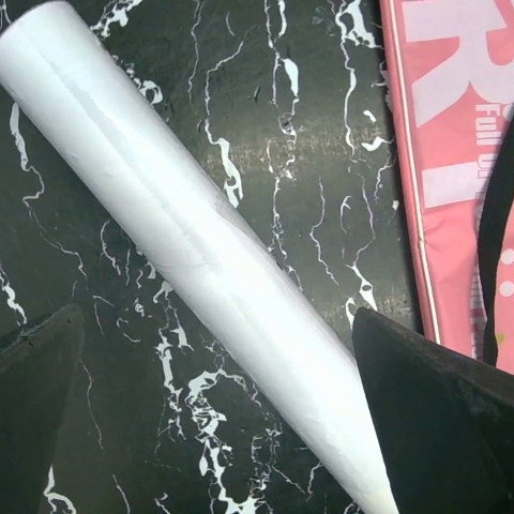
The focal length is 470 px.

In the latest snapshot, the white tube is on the left.
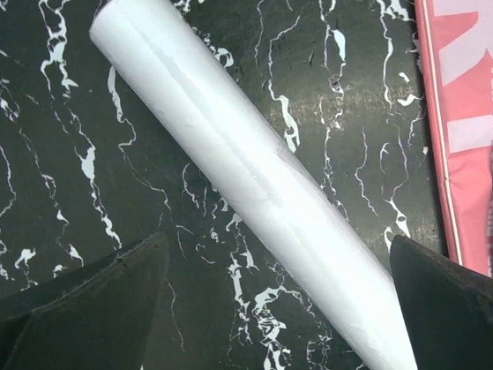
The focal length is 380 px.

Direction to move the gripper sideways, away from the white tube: right.
